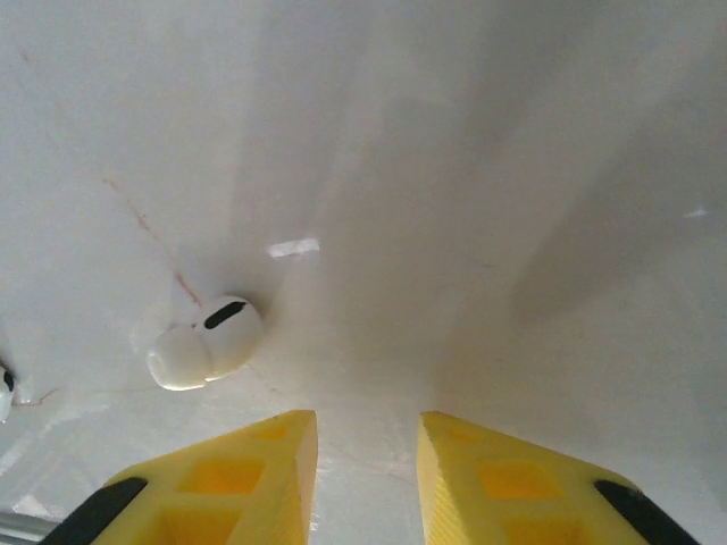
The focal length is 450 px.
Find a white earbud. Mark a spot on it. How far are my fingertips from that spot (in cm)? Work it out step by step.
Where the fingertips would meet: at (367, 432), depth ~ 9.4 cm
White earbud: at (187, 357), depth ~ 8.8 cm
Ahead = object depth - fingertip depth = 8.8 - 9.4 = -0.6 cm
Right of the fingertips ~ -3.6 cm
Down from the fingertips ~ -1.7 cm
Total distance = sqrt(ahead**2 + right**2 + down**2) = sqrt((-0.6)**2 + (-3.6)**2 + (-1.7)**2) = 4.0 cm
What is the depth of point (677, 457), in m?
0.084
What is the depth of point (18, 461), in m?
0.180
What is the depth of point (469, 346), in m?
0.085
